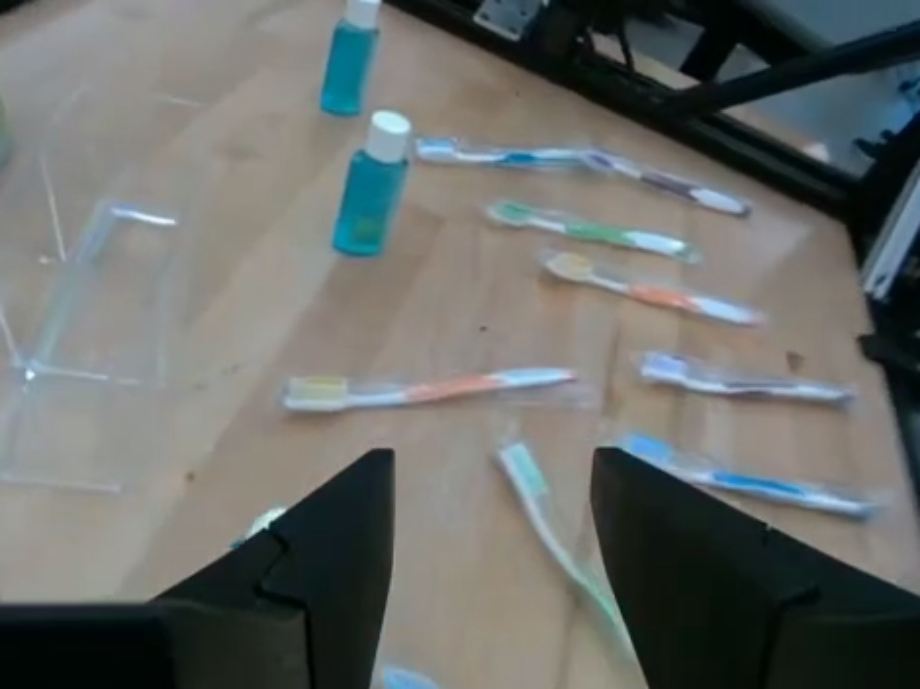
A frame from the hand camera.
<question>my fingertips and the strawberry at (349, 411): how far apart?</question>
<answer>no strawberry in view</answer>
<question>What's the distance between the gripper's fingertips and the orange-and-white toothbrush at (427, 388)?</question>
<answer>approx. 246 millimeters</answer>
